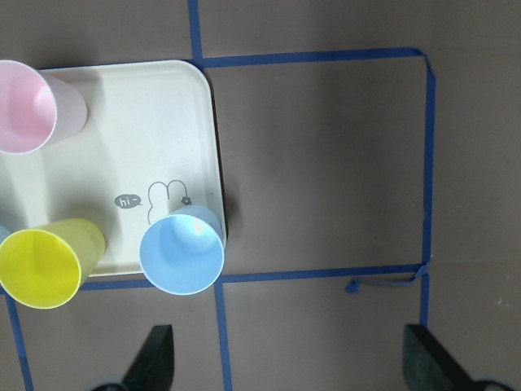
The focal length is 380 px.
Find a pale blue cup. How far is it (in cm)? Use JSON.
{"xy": [181, 248], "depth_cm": 41.4}
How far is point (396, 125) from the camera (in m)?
0.400
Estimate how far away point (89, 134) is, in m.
0.397
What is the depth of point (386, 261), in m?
0.432
